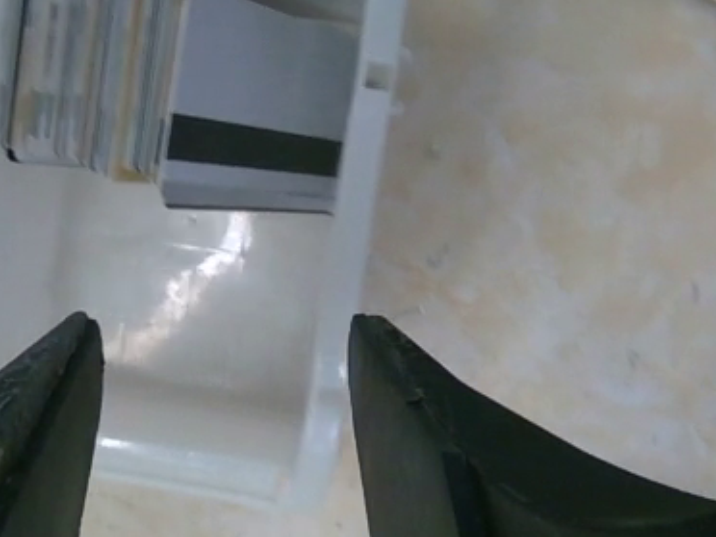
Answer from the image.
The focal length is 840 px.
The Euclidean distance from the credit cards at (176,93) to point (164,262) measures 0.102 m.
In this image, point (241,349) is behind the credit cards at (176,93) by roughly 0.094 m.
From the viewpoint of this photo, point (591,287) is 0.311 m away.
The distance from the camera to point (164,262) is 0.305 m.
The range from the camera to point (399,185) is 0.303 m.
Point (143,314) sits 0.307 m from the camera.
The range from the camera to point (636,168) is 0.305 m.
